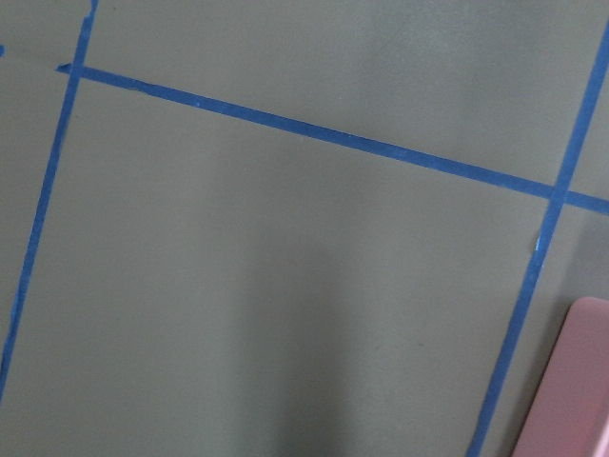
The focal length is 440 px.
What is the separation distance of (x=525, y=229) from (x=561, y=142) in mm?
69

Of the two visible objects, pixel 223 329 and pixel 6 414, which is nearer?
pixel 223 329

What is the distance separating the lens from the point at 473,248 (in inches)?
13.22

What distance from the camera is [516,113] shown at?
328 millimetres

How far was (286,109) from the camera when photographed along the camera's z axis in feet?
1.154

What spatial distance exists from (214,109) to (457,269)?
0.759ft

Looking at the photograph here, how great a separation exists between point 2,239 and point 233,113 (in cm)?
23.8

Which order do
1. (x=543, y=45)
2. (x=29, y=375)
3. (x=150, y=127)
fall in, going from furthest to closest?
(x=29, y=375), (x=150, y=127), (x=543, y=45)

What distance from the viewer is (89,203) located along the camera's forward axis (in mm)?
378

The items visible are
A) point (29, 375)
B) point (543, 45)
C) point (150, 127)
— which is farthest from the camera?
point (29, 375)

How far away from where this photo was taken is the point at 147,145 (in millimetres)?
369

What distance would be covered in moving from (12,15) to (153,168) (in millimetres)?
188

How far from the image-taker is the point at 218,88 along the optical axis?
359mm

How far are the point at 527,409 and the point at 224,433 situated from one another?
24.3 cm

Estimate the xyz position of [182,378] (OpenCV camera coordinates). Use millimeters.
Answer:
(-104, 128, 372)

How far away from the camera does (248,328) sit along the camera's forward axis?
14.27 inches

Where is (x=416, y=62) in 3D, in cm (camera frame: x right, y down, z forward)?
(8.5, -12.6, 33.7)

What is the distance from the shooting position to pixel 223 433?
1.210 ft

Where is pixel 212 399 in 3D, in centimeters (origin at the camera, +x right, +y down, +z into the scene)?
(-7.8, 14.5, 36.9)

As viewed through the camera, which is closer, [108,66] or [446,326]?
[446,326]

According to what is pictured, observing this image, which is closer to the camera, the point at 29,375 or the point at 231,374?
the point at 231,374

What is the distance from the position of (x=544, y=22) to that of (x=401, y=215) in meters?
0.176

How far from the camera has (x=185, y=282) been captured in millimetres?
368
